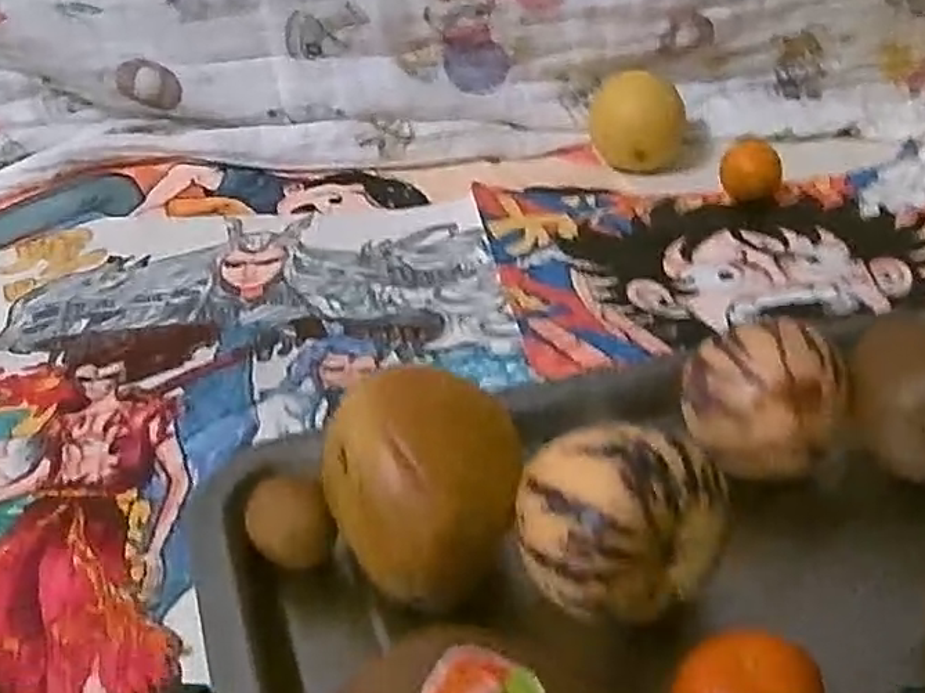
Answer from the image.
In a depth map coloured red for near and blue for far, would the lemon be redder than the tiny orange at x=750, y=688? no
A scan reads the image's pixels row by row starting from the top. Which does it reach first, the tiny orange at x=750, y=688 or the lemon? the lemon
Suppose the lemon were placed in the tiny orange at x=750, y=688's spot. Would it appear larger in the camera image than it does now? yes
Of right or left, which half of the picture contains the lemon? right
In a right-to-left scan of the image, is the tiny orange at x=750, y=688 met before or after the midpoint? before
